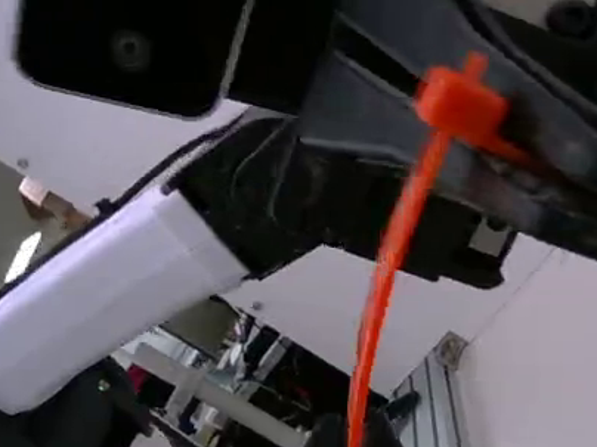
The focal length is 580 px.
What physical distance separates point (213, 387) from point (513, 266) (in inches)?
27.74

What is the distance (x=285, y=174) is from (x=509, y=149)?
76mm

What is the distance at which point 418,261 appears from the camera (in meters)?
0.156

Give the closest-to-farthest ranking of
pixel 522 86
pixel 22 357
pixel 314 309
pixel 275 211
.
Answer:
pixel 522 86
pixel 275 211
pixel 22 357
pixel 314 309

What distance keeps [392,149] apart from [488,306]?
2.581ft

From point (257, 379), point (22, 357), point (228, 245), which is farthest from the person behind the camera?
point (257, 379)

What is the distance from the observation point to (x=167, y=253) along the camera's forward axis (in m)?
0.256

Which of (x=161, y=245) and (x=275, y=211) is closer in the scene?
(x=275, y=211)

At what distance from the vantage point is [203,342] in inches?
75.18

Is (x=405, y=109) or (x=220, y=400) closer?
(x=405, y=109)

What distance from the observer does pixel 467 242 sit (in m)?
0.156

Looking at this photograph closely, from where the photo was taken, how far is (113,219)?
0.277 metres

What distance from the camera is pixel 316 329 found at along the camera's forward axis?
0.879 meters

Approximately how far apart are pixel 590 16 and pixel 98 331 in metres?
0.258

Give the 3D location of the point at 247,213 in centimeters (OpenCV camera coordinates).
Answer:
(-2.0, -0.4, 23.4)

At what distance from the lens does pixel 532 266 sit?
0.789m

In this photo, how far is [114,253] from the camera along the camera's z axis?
269mm

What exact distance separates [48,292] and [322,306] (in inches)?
23.62

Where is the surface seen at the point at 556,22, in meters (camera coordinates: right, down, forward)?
(0.050, -0.039, 0.109)

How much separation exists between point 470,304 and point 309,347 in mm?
252

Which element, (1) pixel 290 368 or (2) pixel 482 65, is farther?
(1) pixel 290 368

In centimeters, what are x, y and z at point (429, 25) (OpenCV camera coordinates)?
(2.0, -3.0, 8.7)

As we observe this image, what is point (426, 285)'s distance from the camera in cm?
82.7
